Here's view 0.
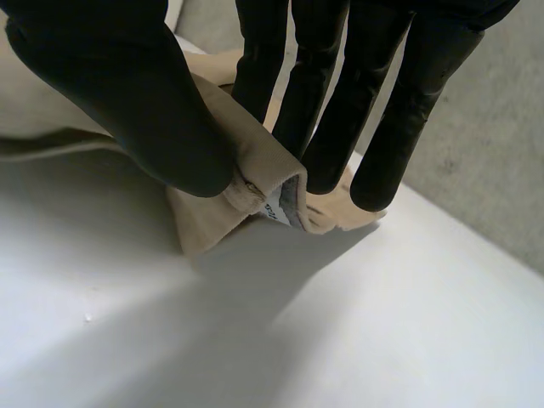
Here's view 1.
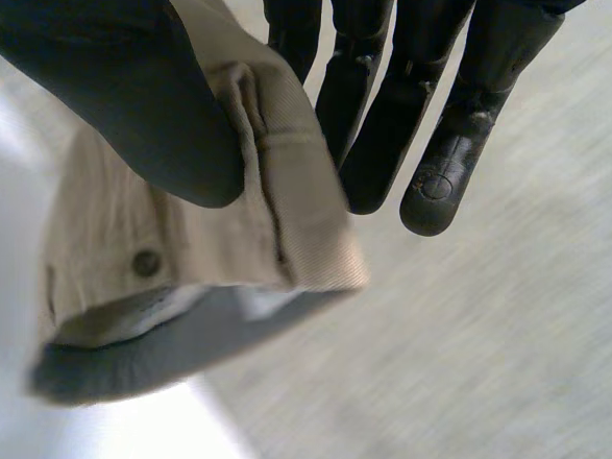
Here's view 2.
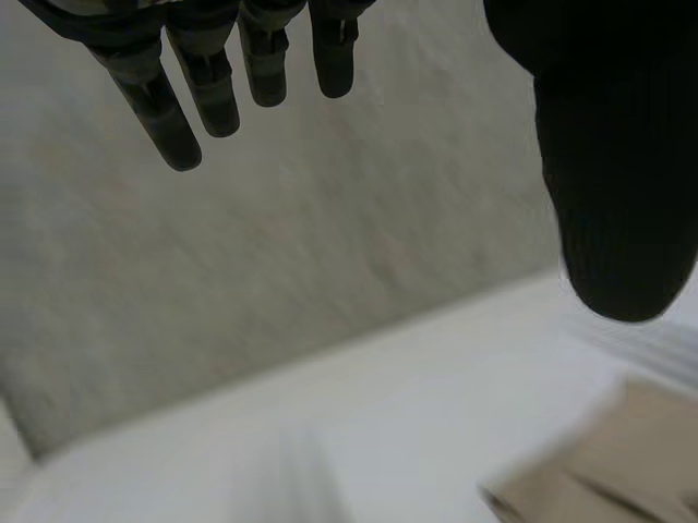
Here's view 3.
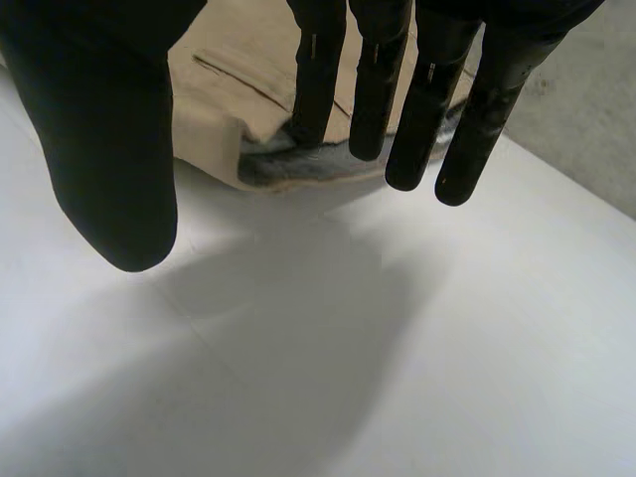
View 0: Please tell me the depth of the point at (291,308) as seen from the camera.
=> Somewhere near 8.7 inches.
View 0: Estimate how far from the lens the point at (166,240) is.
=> Around 8.6 inches.
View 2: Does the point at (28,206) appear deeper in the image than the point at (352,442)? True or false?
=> True
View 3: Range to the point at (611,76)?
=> Close to 18.2 inches.
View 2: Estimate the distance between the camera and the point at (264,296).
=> About 27.2 inches from the camera.
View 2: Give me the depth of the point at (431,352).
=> Roughly 25.7 inches.
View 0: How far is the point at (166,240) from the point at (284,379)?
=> I get 4.3 inches.
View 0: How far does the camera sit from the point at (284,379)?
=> 6.9 inches, roughly.
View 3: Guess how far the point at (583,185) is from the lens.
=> The camera is 20.0 inches from the point at (583,185).
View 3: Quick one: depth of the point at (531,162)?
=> Estimated at 19.4 inches.
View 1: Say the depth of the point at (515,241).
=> The point at (515,241) sits about 22.4 inches away.
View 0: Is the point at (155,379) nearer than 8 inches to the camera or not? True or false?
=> True
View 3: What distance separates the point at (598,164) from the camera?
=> Around 19.5 inches.
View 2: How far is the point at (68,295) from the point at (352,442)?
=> Looks like 18.1 inches.
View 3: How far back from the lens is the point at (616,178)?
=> Roughly 19.2 inches from the viewpoint.
